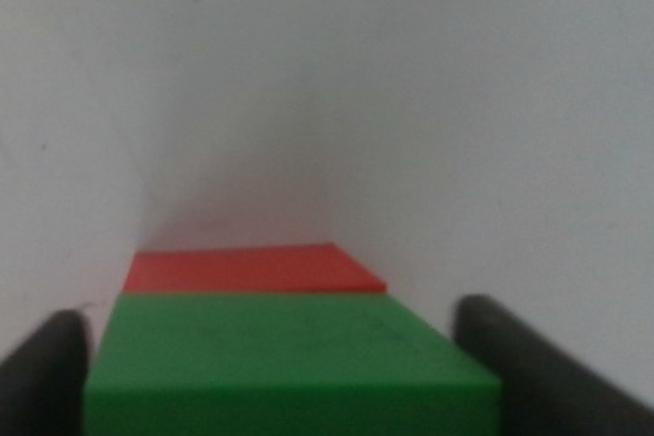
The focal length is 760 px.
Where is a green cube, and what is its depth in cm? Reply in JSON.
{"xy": [282, 376], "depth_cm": 9.6}
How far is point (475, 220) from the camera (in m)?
0.188
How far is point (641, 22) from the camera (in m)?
0.188
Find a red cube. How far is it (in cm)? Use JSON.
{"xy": [249, 270], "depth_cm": 16.7}
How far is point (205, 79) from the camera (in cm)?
18.2
